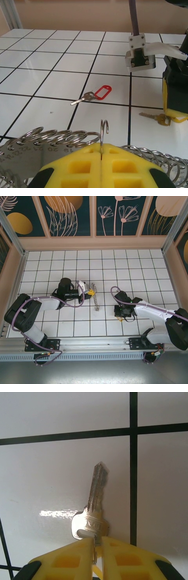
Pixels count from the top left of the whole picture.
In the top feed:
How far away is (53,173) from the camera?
0.204ft

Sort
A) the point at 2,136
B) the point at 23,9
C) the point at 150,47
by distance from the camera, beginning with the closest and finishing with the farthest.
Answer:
the point at 150,47, the point at 2,136, the point at 23,9

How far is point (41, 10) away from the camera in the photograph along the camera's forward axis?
0.658m

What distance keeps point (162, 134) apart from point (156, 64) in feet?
0.735

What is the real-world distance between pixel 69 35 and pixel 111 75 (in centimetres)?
30.5

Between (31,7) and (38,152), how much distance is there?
71.4 centimetres

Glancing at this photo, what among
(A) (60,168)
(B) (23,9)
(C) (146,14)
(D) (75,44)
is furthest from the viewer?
(B) (23,9)

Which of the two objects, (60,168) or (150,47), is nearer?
(60,168)

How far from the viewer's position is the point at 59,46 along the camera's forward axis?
0.515m

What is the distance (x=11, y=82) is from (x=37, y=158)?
0.994ft

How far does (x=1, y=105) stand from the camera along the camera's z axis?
1.018 ft

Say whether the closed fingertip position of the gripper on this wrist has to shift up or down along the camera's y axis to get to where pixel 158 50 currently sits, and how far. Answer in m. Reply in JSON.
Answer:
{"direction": "up", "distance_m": 0.088}

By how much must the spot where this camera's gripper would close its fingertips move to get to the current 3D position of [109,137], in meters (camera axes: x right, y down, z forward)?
(0.020, 0.034, 0.149)

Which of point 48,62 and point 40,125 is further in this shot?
point 48,62

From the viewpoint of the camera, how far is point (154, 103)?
293mm

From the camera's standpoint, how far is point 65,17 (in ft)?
2.144

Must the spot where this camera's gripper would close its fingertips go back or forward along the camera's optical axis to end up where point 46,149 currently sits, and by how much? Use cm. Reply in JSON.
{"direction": "forward", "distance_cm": 2.2}

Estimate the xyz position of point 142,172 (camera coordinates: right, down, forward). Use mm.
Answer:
(19, 31, 61)

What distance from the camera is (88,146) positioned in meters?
0.085

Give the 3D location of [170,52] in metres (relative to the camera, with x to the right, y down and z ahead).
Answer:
(0.092, -0.050, 0.183)

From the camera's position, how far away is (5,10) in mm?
658

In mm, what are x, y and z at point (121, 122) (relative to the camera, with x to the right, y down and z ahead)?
(47, 49, 263)

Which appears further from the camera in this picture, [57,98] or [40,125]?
[57,98]

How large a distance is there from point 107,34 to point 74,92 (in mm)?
340

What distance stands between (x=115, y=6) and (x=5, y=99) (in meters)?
0.511

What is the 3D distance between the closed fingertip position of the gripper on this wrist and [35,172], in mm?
66

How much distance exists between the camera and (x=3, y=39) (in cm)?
58.3
